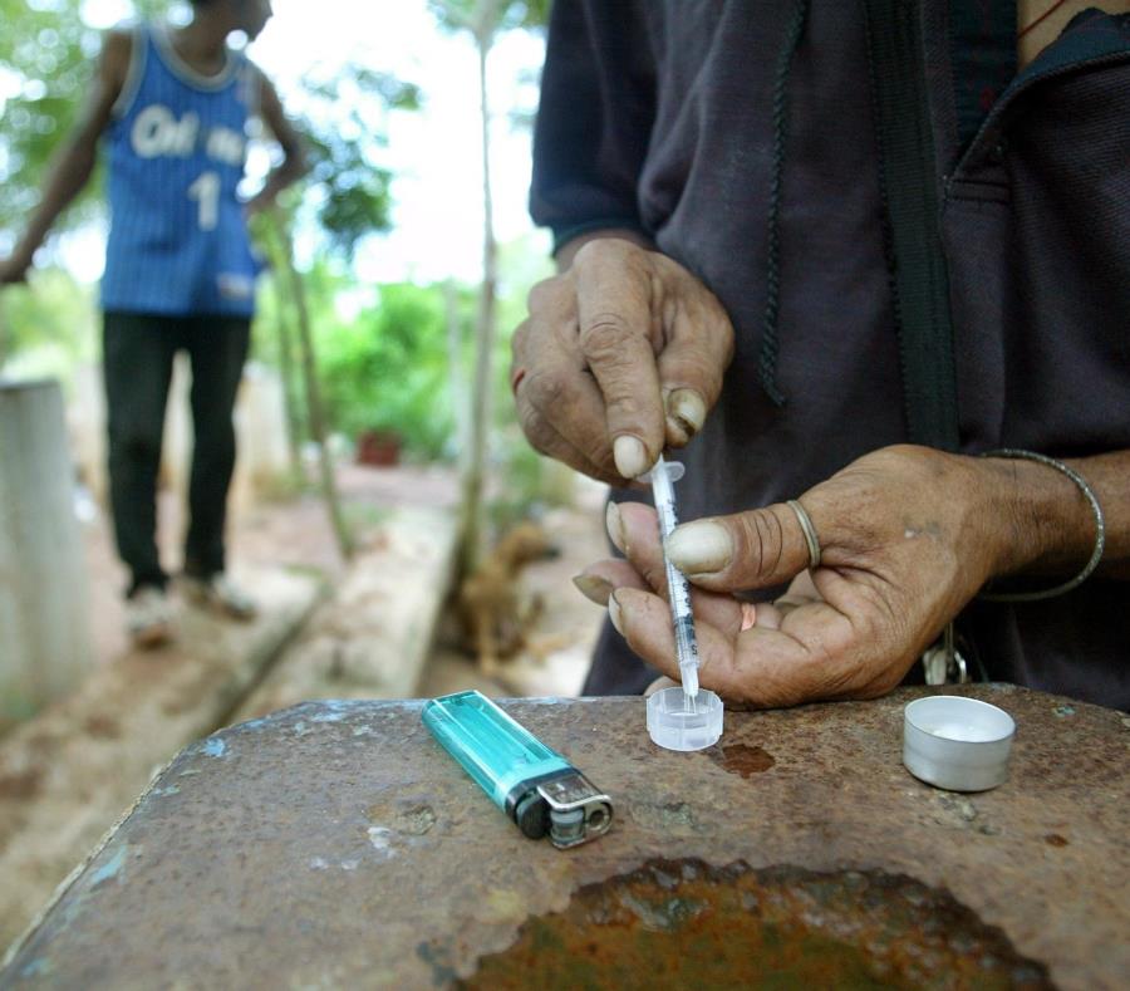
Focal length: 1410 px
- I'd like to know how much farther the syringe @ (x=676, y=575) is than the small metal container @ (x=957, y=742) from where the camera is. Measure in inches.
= 3.2
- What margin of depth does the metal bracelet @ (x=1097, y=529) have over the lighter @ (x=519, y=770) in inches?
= 3.0
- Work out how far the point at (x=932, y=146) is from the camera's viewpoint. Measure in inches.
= 21.6
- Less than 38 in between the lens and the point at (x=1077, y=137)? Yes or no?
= yes
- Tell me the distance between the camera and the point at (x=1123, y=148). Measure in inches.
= 20.6
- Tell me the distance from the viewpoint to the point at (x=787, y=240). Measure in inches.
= 23.3
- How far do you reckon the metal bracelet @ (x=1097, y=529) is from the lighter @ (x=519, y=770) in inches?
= 9.6
